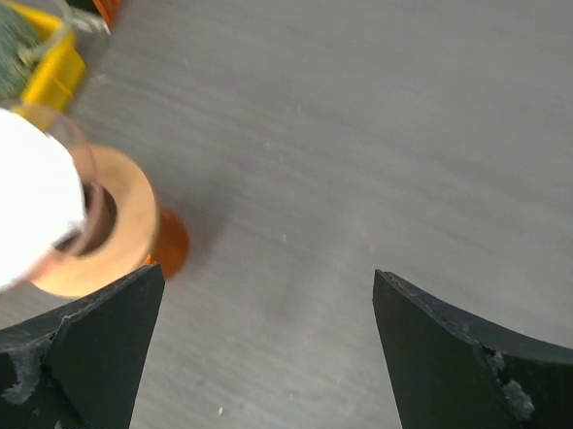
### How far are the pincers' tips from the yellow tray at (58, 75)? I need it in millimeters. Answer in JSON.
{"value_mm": 421}

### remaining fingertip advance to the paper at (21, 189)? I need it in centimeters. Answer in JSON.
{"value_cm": 6.9}

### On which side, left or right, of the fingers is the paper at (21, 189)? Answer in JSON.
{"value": "left"}

